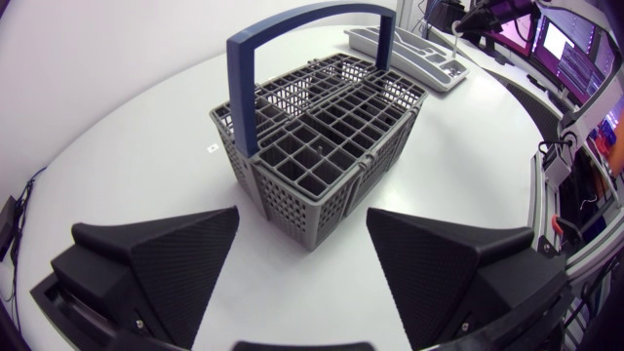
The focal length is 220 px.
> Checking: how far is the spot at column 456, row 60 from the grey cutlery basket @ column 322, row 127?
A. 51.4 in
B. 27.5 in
B
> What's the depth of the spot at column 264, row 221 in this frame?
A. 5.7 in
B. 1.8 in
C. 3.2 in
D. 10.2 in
D
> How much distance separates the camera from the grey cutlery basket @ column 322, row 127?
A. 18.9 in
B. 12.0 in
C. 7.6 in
C
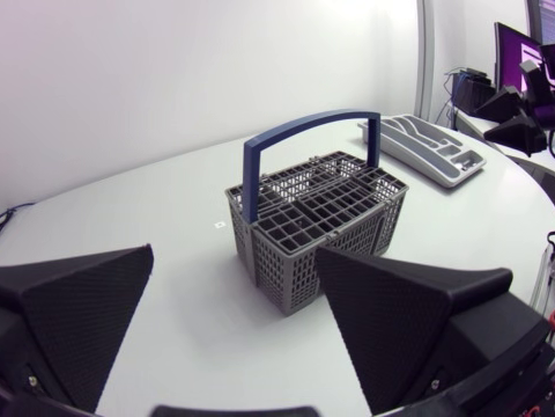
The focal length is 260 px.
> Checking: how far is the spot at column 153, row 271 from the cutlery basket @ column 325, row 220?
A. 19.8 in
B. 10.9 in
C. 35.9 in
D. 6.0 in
B
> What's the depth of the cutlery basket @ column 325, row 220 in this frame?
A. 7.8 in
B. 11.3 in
B
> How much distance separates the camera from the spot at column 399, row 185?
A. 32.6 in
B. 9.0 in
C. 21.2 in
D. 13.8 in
D
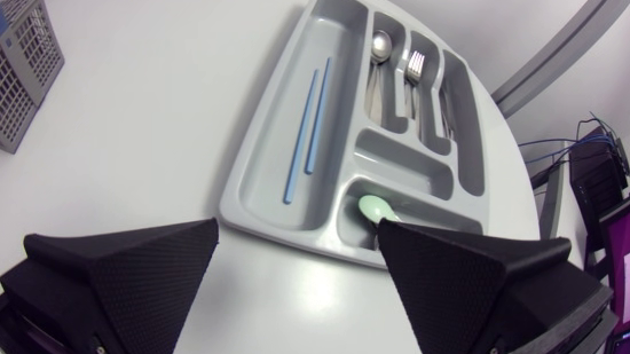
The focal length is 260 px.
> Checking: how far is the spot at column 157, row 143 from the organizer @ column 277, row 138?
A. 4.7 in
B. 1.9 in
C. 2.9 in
A
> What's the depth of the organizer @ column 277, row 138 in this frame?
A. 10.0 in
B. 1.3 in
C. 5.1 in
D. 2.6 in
A
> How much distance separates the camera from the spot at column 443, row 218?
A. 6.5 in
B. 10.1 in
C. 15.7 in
B
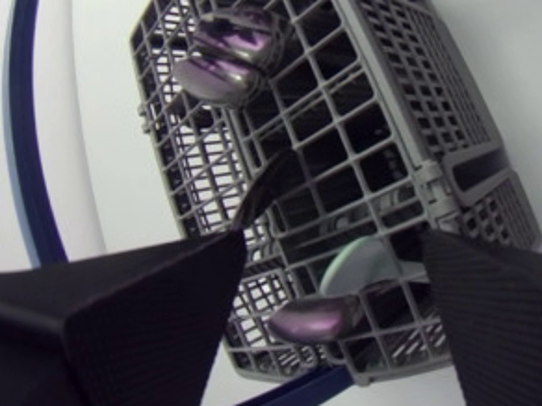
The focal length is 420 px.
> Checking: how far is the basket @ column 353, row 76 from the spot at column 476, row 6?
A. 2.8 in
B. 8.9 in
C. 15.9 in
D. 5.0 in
D
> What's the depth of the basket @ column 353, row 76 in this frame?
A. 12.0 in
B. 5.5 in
B
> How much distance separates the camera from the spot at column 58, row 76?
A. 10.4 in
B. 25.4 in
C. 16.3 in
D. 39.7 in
B
